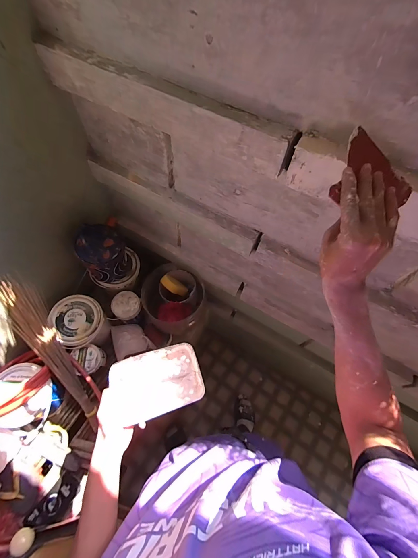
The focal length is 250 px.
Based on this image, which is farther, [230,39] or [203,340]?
[203,340]

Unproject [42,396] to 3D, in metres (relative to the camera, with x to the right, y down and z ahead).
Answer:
(-0.511, 0.360, 0.770)

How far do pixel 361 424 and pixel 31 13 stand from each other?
0.926 m

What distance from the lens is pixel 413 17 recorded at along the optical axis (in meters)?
0.273

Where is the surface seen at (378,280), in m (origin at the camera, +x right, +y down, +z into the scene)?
(0.393, 0.004, 0.581)

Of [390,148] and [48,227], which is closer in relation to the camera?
[390,148]

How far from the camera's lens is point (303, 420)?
1.397m

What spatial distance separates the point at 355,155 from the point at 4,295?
2.918 ft

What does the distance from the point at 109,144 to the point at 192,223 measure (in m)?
0.316

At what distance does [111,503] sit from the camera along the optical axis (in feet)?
1.350

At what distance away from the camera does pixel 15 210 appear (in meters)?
0.656

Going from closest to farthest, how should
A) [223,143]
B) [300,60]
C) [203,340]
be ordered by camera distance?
1. [300,60]
2. [223,143]
3. [203,340]

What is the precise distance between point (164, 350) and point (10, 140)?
1.925 ft

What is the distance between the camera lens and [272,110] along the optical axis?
42.1cm

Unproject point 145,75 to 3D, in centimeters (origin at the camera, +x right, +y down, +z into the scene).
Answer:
(-11.8, -38.1, 47.0)

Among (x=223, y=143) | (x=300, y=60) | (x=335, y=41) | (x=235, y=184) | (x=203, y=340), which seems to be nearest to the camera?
(x=335, y=41)

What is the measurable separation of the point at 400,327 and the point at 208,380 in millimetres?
1097

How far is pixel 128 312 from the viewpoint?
37.06 inches

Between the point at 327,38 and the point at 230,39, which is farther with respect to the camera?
the point at 230,39

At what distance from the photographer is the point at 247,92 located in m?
0.418

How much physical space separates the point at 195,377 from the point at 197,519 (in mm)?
243

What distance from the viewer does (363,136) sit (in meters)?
0.325

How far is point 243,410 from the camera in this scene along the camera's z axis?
1.381 metres
